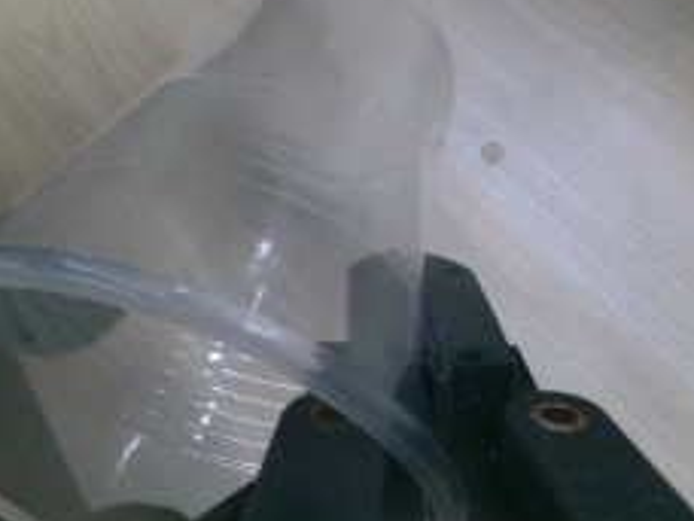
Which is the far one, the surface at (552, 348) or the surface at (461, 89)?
The surface at (461, 89) lies farther out.
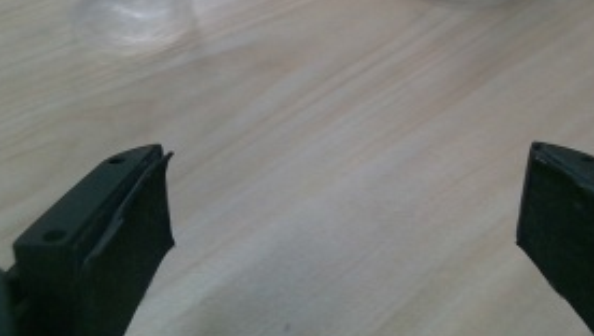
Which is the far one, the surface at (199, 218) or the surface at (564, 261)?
The surface at (199, 218) lies farther out.
